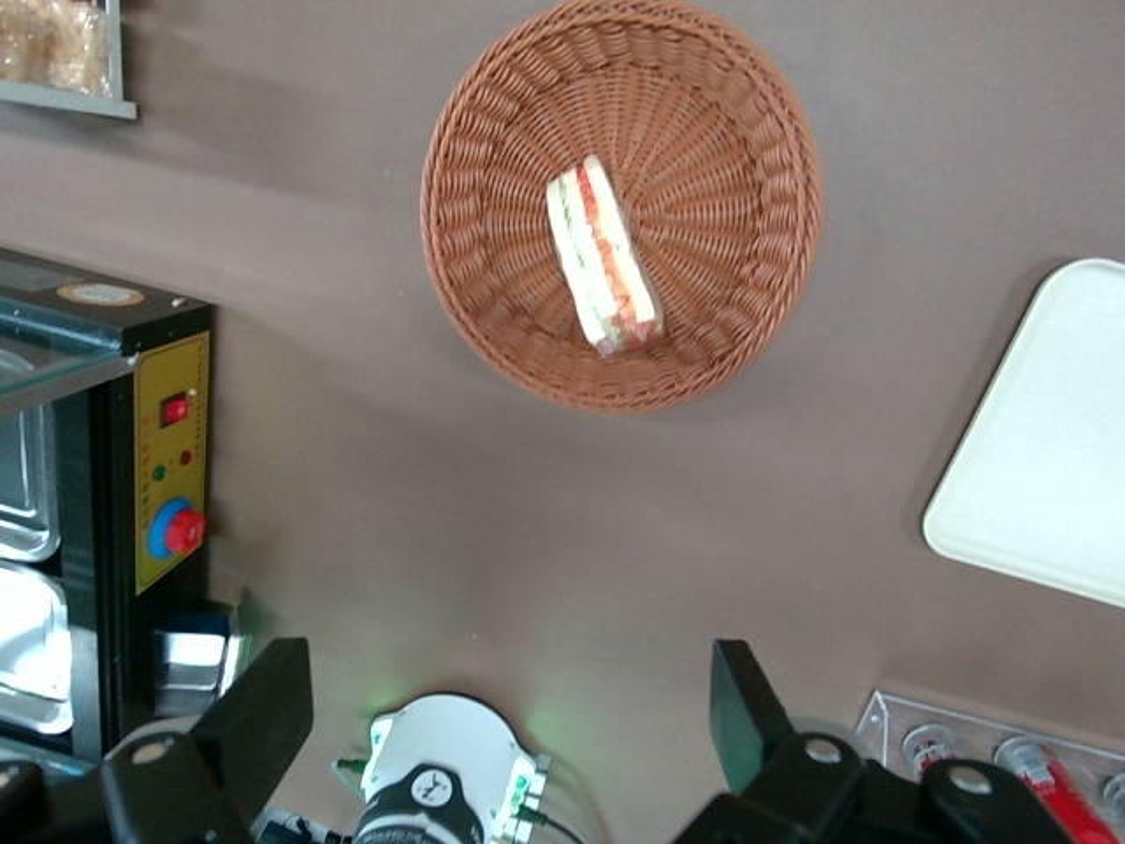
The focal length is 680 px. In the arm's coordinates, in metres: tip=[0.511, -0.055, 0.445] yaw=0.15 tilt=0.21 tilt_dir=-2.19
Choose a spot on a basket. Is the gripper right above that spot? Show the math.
Basket: pixel (798, 176)
Going straight down, the gripper lands at: (626, 330)
Error right in the picture ≈ 0.121 m
Error up in the picture ≈ 0.119 m
Picture right, in the arm's axes = (cos(yaw), sin(yaw)) = (cos(0.15), sin(0.15)) = (0.989, 0.149)
Picture up, in the arm's axes = (-sin(yaw), cos(yaw)) = (-0.149, 0.989)
Move = error right × picture right + error up × picture up = 0.121 × (0.989, 0.149) + 0.119 × (-0.149, 0.989) = (0.102, 0.136) m
New position = tip + move = (0.511, -0.055) + (0.102, 0.136) = (0.613, 0.081) m
Length of the move = √(0.102² + 0.136²) = 0.170 m
Lined up (within 0.02 m)? 0.170 ≥ 0.02, so no
